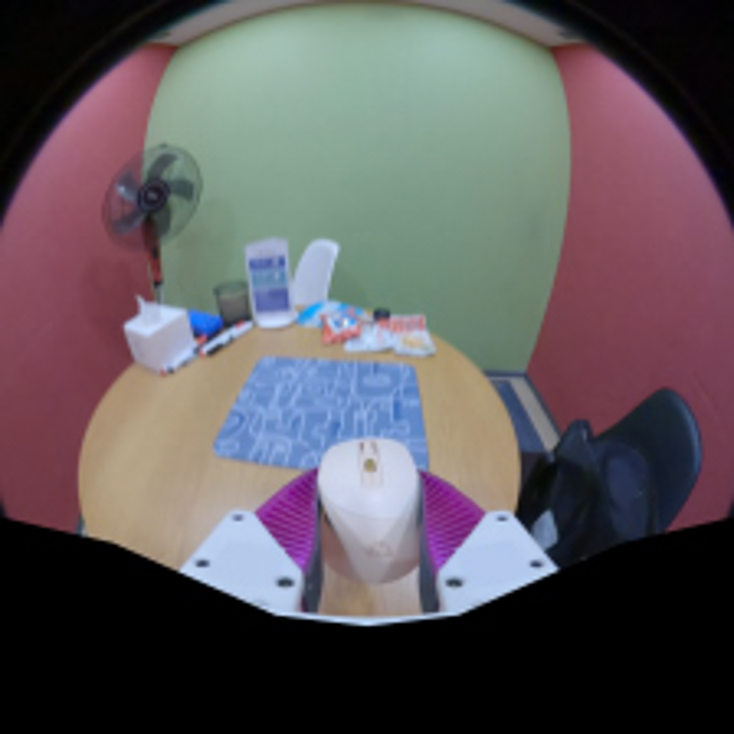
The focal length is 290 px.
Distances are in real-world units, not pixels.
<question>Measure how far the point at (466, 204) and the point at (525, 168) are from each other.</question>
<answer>41.9 cm</answer>
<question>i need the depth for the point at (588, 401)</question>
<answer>109.5 cm</answer>
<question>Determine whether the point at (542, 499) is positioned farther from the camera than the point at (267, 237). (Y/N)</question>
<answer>N</answer>
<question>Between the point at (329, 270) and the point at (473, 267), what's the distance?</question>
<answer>79.7 cm</answer>
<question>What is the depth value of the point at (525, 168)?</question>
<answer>100.5 cm</answer>
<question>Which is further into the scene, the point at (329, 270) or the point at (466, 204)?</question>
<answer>the point at (466, 204)</answer>
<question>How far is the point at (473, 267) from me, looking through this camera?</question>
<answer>135.0 cm</answer>
